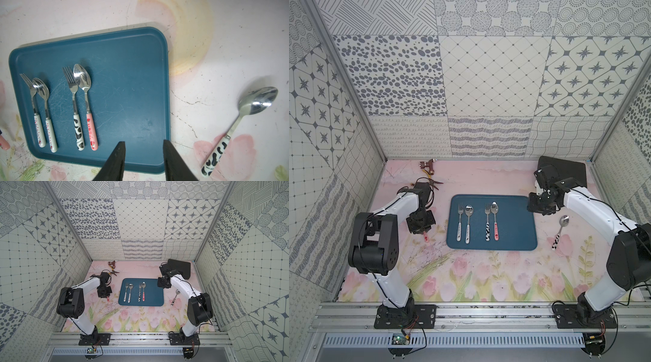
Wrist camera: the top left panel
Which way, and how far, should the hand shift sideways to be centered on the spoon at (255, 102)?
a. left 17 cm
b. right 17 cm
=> b. right 17 cm
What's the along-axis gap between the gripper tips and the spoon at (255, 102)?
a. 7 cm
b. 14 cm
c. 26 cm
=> a. 7 cm
